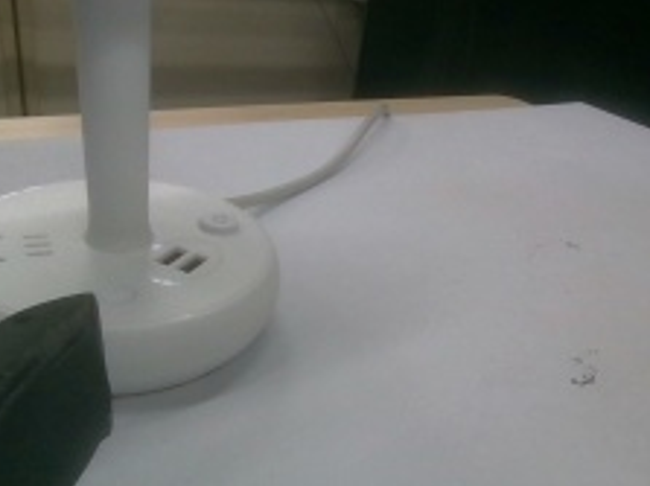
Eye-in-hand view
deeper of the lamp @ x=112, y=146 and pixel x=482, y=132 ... Pixel x=482, y=132.
